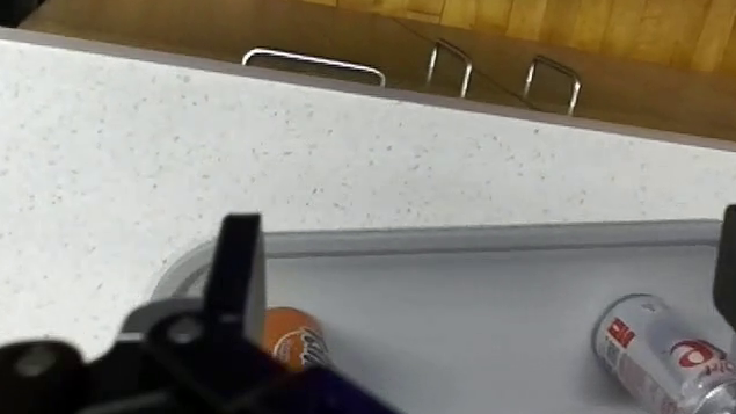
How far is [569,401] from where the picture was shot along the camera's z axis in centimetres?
59.1

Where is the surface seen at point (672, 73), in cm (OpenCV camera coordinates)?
(49.0, -21.6, 137.4)

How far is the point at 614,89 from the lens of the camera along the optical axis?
3.549 ft

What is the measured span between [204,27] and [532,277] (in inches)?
19.97

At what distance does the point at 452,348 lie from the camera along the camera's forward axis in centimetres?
55.5

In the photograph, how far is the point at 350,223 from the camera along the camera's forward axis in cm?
51.1

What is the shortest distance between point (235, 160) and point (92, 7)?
452mm

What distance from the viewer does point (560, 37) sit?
1429mm

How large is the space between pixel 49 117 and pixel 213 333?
1.231 feet

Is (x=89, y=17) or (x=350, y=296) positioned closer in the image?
(x=350, y=296)

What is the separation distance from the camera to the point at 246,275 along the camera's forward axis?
0.434 feet

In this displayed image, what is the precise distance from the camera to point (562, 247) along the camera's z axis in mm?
547

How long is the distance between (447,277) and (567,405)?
0.445ft

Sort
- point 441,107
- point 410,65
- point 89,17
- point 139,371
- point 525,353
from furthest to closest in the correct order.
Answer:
point 410,65 → point 89,17 → point 525,353 → point 441,107 → point 139,371

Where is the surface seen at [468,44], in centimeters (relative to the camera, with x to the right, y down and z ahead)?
(14.3, -23.2, 120.1)

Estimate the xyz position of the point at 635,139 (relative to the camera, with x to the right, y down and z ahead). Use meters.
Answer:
(0.167, -0.043, 0.534)

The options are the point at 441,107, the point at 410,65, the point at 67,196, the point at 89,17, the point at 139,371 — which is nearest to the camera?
the point at 139,371

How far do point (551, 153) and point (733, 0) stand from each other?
3.740ft

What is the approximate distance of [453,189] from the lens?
518 millimetres

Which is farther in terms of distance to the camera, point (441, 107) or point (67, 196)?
point (441, 107)

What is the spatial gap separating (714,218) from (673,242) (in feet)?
0.108

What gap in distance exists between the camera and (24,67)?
1.434 feet

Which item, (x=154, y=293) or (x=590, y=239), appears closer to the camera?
(x=154, y=293)
